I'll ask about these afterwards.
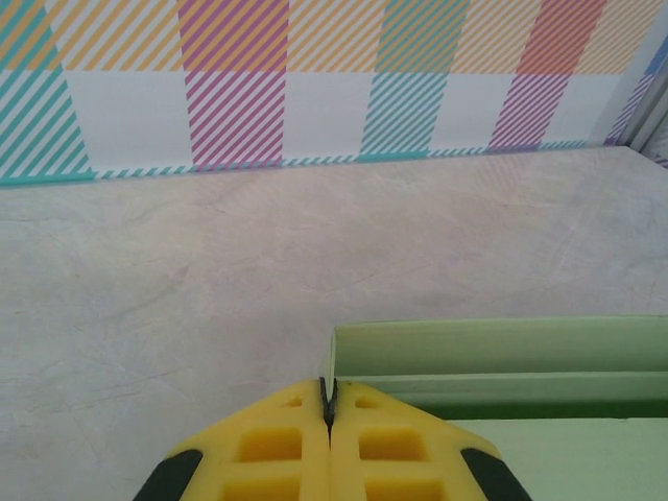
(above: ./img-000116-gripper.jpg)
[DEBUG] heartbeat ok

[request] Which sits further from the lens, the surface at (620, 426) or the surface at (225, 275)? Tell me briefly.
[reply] The farther one is the surface at (225, 275).
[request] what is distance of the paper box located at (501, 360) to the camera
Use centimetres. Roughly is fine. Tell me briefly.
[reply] About 12 cm.
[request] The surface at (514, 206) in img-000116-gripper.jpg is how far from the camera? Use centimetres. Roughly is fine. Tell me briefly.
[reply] About 39 cm.
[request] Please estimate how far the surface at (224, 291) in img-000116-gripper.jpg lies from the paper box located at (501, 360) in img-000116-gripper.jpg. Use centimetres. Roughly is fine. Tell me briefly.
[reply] They're about 19 cm apart.
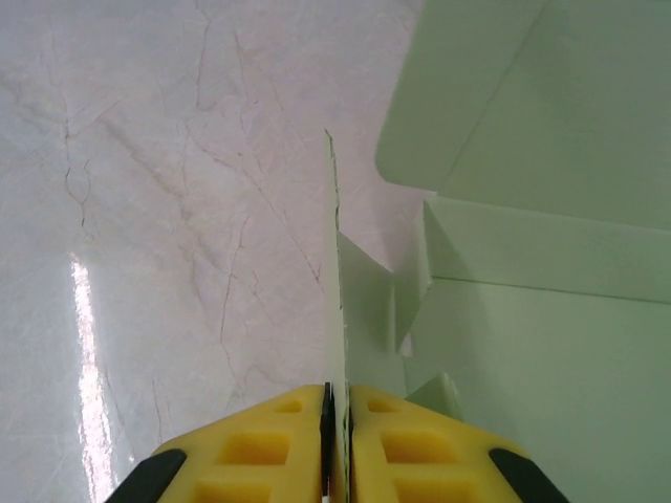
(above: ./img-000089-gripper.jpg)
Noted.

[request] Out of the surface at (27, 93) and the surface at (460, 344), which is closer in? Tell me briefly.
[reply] It looks like the surface at (460, 344) is nearer.
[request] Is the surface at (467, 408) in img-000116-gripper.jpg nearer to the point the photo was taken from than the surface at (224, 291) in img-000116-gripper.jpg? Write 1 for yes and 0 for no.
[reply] 1
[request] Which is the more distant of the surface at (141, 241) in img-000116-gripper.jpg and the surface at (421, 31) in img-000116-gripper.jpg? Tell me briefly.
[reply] The surface at (421, 31) in img-000116-gripper.jpg is more distant.
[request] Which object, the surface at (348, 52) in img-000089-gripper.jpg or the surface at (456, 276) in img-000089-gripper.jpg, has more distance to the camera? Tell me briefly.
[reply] The farther one is the surface at (348, 52) in img-000089-gripper.jpg.
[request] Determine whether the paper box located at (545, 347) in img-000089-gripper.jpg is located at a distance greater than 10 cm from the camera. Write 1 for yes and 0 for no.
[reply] 1
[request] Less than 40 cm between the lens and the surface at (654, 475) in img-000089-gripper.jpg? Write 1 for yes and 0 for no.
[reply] 1
